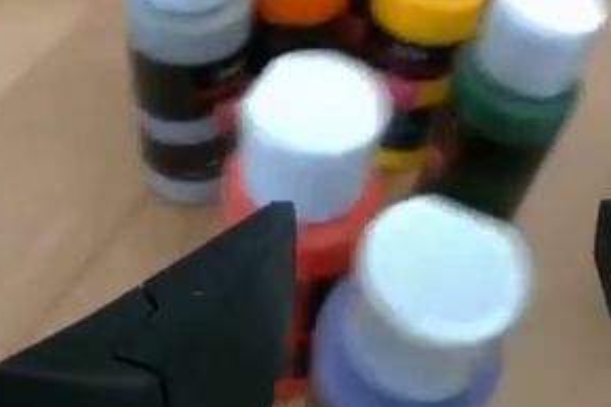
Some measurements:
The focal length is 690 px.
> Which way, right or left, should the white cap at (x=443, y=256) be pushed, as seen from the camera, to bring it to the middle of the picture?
Left
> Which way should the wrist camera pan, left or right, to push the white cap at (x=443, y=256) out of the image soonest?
Left
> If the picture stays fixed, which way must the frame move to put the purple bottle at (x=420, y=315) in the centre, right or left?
Right
